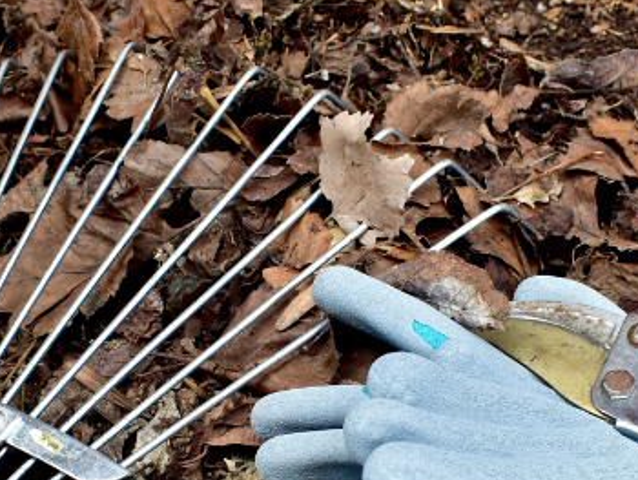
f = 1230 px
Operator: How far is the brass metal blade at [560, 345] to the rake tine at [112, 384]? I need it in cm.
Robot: 15.6 cm
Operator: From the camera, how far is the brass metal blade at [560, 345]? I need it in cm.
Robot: 40.2 cm
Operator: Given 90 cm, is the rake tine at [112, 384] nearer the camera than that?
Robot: Yes
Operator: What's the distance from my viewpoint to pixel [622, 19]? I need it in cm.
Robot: 55.6 cm
